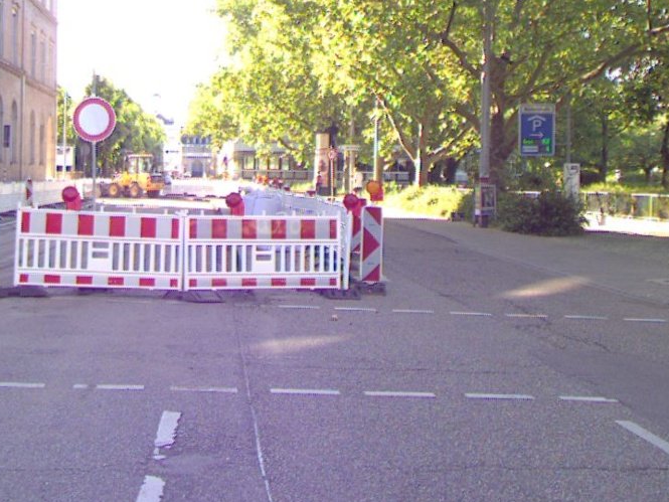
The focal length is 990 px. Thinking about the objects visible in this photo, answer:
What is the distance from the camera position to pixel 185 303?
1135 centimetres

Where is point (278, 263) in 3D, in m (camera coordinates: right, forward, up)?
(-0.95, 16.25, -0.18)

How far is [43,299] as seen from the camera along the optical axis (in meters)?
11.0

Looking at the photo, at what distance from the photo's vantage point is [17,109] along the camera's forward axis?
44933 mm

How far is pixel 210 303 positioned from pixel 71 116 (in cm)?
377

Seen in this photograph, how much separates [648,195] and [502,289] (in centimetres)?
2520

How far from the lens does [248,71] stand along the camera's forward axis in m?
62.6

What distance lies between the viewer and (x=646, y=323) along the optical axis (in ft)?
38.0

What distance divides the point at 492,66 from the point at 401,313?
2439 centimetres

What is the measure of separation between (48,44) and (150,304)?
49286 mm

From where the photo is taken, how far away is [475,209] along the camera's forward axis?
102 ft

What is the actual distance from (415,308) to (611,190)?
31244 mm

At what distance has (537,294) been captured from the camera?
13853mm

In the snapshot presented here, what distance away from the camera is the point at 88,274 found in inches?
479

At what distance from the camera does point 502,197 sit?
29675 mm

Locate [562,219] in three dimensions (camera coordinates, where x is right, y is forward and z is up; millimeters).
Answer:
(6376, 29745, 907)

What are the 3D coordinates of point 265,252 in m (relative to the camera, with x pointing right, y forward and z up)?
(-1.34, 18.38, -0.01)
